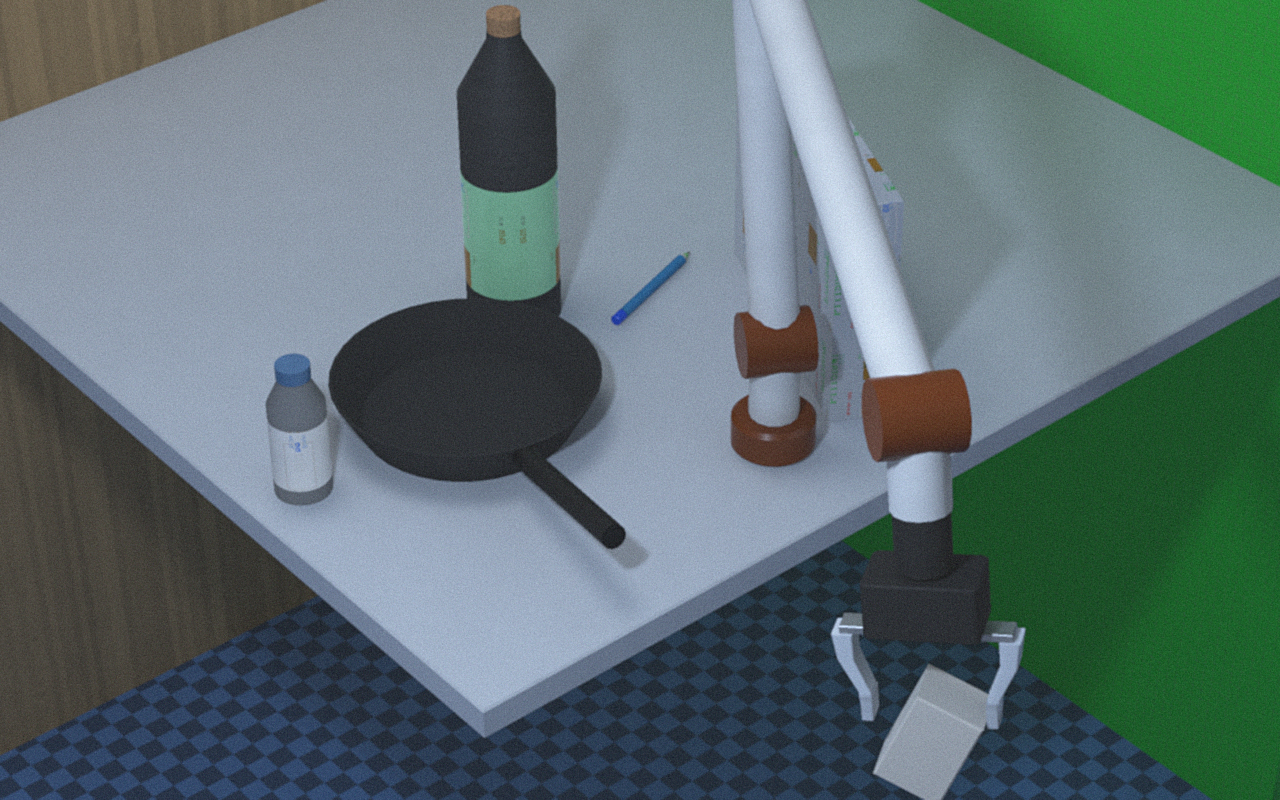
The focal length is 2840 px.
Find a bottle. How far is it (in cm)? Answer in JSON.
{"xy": [298, 434], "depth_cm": 236.4}
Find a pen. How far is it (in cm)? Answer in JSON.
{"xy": [649, 289], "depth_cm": 265.6}
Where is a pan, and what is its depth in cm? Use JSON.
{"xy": [473, 395], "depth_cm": 252.9}
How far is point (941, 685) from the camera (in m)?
2.001
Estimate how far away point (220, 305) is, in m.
2.654
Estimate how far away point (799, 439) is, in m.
2.434
